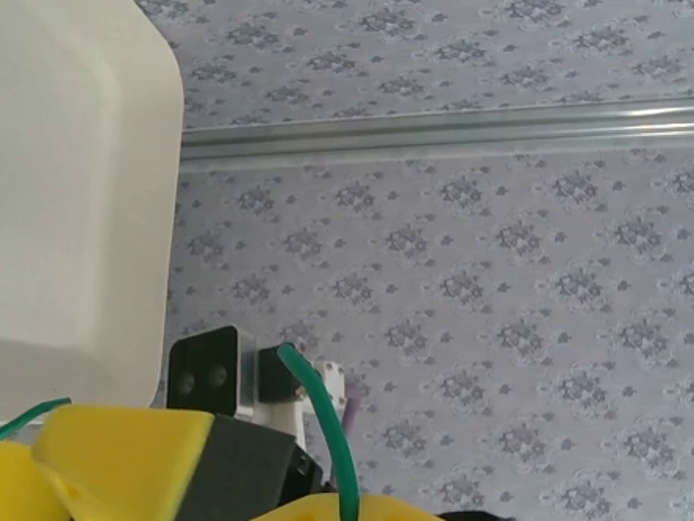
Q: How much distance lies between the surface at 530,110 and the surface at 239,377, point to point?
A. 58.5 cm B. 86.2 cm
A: A.
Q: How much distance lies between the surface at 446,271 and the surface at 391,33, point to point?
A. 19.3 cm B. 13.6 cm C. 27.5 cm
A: C.
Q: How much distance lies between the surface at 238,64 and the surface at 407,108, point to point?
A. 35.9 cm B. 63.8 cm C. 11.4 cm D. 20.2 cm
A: D.
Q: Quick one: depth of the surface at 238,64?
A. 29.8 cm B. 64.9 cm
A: B.
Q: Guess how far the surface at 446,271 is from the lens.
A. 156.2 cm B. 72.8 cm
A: B.
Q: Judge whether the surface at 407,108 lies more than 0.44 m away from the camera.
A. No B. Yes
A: B.
